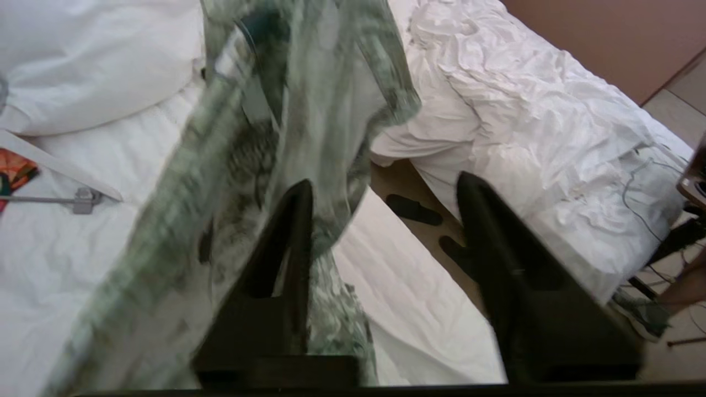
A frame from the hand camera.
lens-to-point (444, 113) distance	45.5 inches
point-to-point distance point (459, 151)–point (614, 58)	68.2 inches
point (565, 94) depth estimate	45.9 inches
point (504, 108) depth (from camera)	41.8 inches
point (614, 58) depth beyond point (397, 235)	51.9 inches
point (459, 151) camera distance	46.6 inches
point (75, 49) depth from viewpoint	26.6 inches
